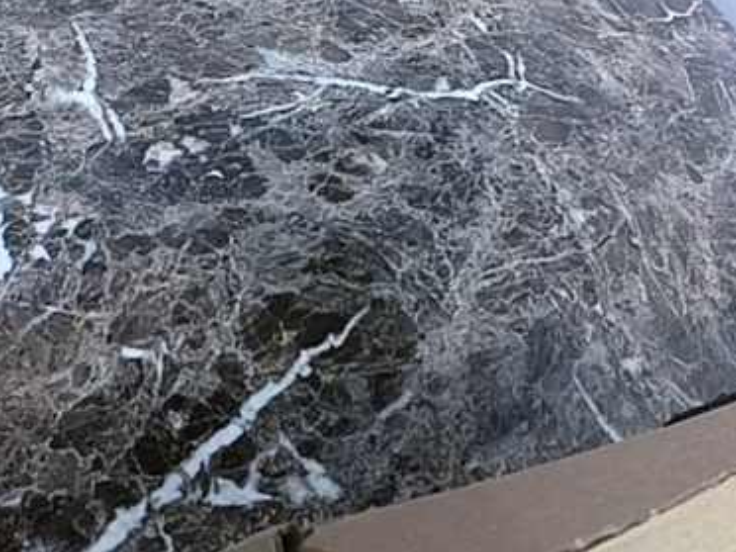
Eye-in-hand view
**Question:** Tell which is farther away: the point at (343, 42) or the point at (10, 163).
**Answer:** The point at (343, 42) sits farther back.

**Question:** Depth estimate for the point at (681, 84), please. (Unit: millimeters)
**Answer:** Looks like 465 millimeters.

**Question:** Where along the depth axis is the point at (64, 481), counting from the camera? (Unit: millimeters)
**Answer:** About 183 millimeters from the camera.

**Question:** the depth at the point at (673, 218)? (Unit: millimeters)
**Answer:** It's roughly 371 millimeters from the lens.

**Question:** Need the camera-distance difference: the point at (529, 157) minus the point at (345, 418). (Unit: millimeters)
**Answer:** Estimated 108 millimeters.

**Question:** Tell me the distance between the point at (681, 84) and the point at (10, 163). (Unit: millimeters)
**Answer:** They're about 454 millimeters apart.

